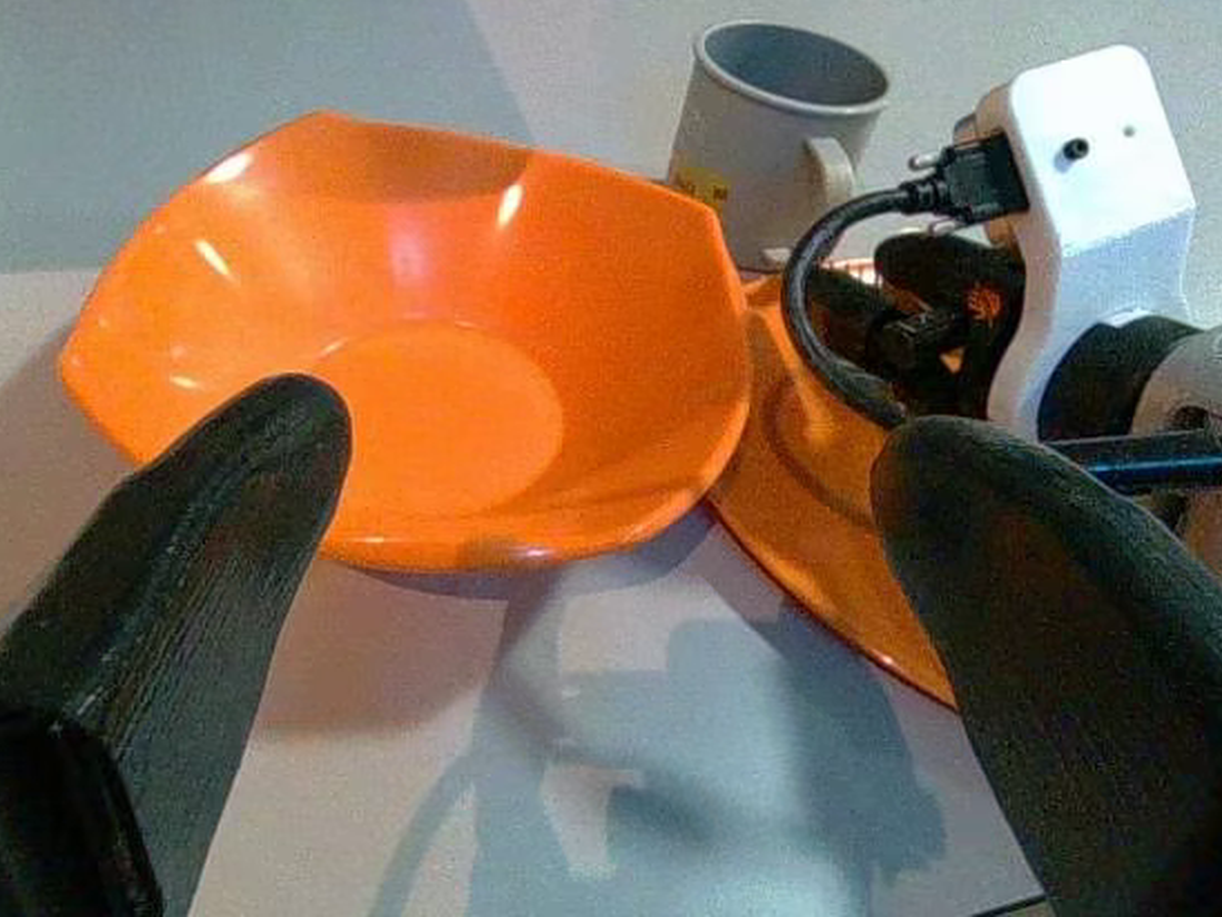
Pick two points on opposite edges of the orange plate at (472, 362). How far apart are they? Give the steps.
True span ≈ 18.0 cm
Endpoints: (100, 283), (743, 420)
Span in pixels = √((743 - 100)² + (420 - 283)²) = 657 px
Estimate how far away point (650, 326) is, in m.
0.294
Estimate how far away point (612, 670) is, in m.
0.234
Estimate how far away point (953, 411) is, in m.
0.263
